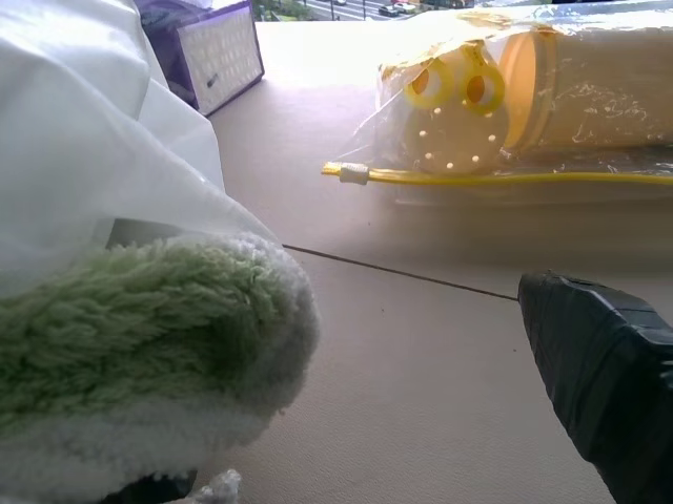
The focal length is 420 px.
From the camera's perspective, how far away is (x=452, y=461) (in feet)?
0.364

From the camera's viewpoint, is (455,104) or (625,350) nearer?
(625,350)

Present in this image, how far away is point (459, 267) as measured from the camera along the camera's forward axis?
174mm

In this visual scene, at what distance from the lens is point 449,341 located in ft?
0.472

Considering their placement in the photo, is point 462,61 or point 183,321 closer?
point 183,321

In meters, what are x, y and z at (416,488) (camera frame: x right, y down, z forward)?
(0.023, 0.062, 0.107)

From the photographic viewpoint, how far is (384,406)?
0.126 metres

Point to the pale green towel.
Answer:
(126,336)

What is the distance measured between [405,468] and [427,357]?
1.50 inches

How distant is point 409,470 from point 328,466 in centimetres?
2.2

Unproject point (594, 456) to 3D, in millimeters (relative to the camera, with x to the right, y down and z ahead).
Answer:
(44, 34, 67)

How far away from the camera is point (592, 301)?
71mm

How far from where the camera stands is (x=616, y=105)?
186 millimetres

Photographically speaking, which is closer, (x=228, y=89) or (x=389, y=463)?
(x=389, y=463)

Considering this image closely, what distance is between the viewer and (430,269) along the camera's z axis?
17.4cm

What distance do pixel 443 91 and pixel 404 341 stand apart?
0.110 m

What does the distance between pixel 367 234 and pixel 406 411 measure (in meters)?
0.088

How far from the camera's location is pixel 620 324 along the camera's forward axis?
6.8 cm
